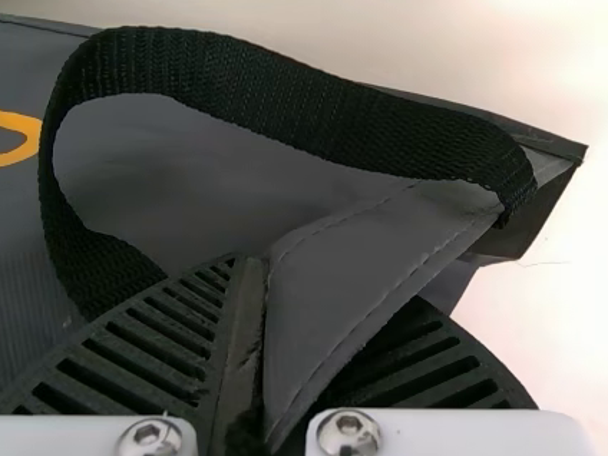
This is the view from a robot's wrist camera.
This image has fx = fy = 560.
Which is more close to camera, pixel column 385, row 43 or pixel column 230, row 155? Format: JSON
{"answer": "pixel column 230, row 155"}
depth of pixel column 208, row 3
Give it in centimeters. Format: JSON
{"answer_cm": 38.1}
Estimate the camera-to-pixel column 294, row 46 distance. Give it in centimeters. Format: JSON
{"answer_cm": 38.9}
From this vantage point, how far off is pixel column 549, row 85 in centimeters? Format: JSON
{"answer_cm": 43.1}
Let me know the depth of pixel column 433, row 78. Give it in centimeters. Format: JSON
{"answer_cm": 40.9}
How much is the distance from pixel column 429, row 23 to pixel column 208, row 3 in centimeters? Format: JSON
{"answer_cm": 16.5}
